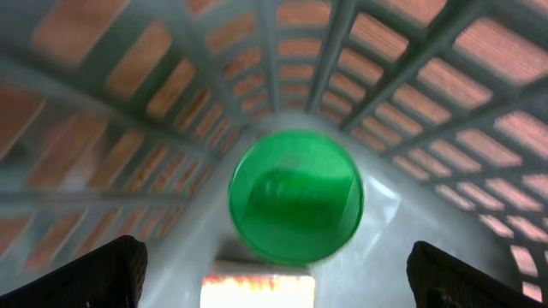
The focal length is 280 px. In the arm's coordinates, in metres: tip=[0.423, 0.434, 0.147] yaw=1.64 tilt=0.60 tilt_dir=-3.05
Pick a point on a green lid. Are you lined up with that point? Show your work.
Green lid: at (295, 191)
Spot straight below the gripper: (274, 235)
Error right in the image ~ 0.011 m
Error up in the image ~ 0.022 m
Image right, in the arm's axes = (cos(yaw), sin(yaw)) = (cos(1.64), sin(1.64)) = (-0.069, 0.998)
Image up, in the arm's axes = (-sin(yaw), cos(yaw)) = (-0.998, -0.069)
Move = error right * image right + error up * image up = 0.011 * (-0.069, 0.998) + 0.022 * (-0.998, -0.069) = (-0.023, 0.009) m
New position = tip + move = (0.423, 0.434) + (-0.023, 0.009) = (0.400, 0.443) m
Distance to move = sqrt((-0.023)**2 + 0.009**2) = 0.025 m
Lined up (within 0.02 m)? 0.025 >= 0.02, so no
